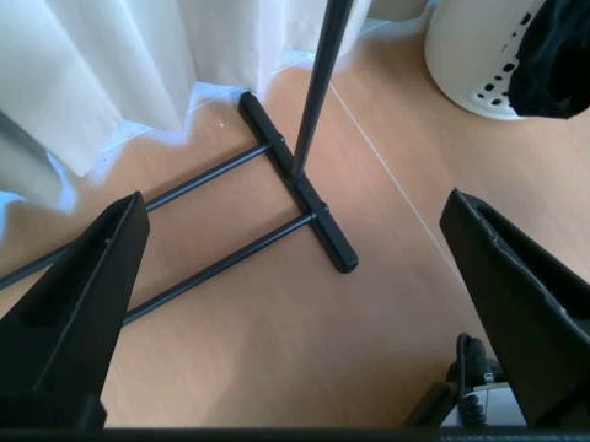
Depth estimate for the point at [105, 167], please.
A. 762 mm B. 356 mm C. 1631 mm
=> A. 762 mm
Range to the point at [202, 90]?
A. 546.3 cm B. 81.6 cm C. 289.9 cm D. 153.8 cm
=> B. 81.6 cm
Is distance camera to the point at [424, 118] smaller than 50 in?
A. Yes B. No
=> A. Yes
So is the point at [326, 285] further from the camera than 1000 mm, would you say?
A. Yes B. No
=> B. No
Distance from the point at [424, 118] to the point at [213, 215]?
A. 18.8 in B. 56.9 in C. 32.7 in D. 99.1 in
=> A. 18.8 in
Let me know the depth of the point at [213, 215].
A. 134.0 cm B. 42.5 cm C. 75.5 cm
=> C. 75.5 cm
